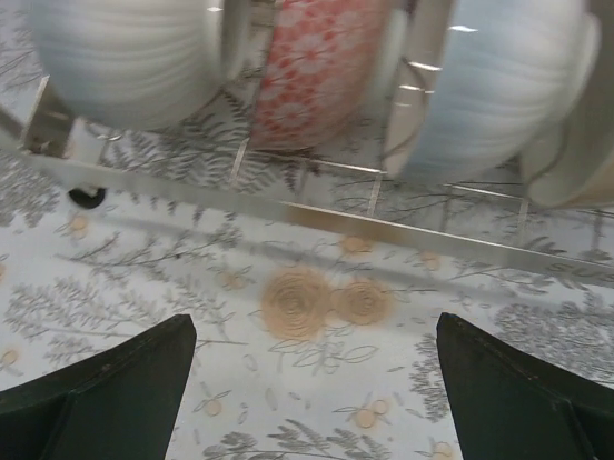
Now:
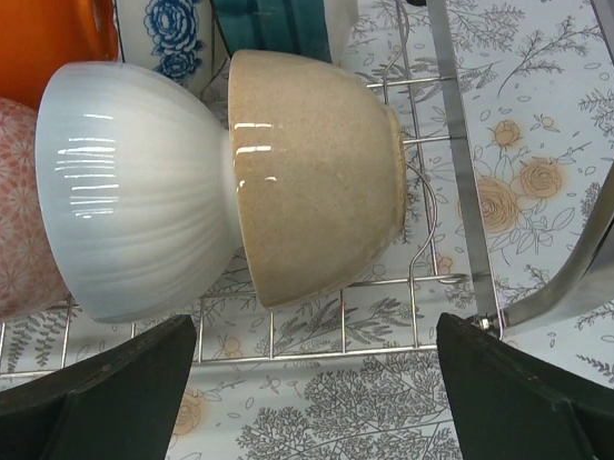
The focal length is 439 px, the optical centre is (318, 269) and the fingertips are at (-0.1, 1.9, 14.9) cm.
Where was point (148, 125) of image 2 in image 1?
out of view
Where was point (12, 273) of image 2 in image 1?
[334, 86]
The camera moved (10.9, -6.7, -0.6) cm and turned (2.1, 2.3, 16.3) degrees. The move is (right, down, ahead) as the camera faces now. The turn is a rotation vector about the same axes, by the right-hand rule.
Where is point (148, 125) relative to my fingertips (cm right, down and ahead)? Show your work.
Match in image 1: out of view, so can't triangulate
Depth by eye ≈ 16.1 cm
Right of the camera = (x - centre x) · depth / focal length = (148 - 318) · 16.1 / 439 = -6.2 cm
Down from the camera = (y - centre y) · depth / focal length = (125 - 269) · 16.1 / 439 = -5.3 cm
Offset = (right, down, depth) - fingertips = (-6.2, -5.3, 16.1) - (-0.1, 1.9, 14.9) = (-6.1, -7.2, 1.2) cm
Between the fingers? no
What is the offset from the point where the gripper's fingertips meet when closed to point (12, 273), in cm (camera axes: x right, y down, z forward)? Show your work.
Match in image 1: (334, 86)
Lens distortion: small
With the camera's turn undone = (334, 86) rotated by (-2.1, -2.3, -16.3) degrees = (267, 109)
Shift in x = 267 - 12 = 255 px
Pixels from centre = 267 - 318 = -51 px
Depth = (focal length · move right - pixels from centre · move ahead) / shift = (439 · 10.9 - (-51) · (-0.6)) / 255 = (4785.1 - 30.6) / 255 = 4754.5 / 255 = 18.6 cm
Right of the camera ≈ -13.1 cm
Down from the camera ≈ 0.2 cm
Offset = (right, down, depth) - fingertips = (-13.1, 0.2, 18.6) - (-0.1, 1.9, 14.9) = (-13.0, -1.7, 3.7) cm
Between the fingers? no
